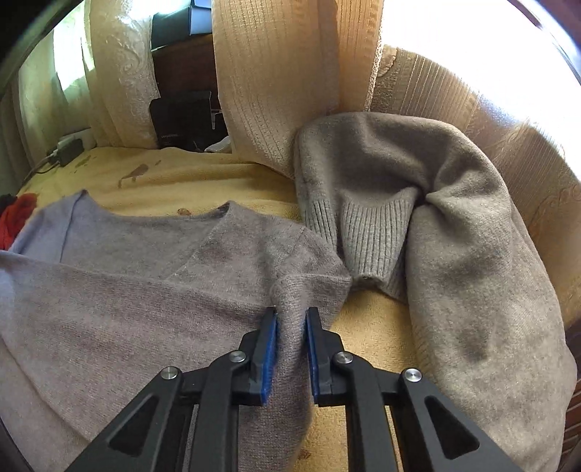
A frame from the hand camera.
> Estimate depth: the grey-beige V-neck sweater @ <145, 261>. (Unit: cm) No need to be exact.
~14 centimetres
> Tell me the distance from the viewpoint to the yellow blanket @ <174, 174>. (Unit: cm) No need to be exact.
~21 centimetres
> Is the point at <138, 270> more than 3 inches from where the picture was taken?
yes
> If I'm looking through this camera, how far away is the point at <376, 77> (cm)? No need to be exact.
~13 centimetres
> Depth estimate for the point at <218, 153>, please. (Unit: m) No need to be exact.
~0.23 metres
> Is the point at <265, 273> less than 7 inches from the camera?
yes
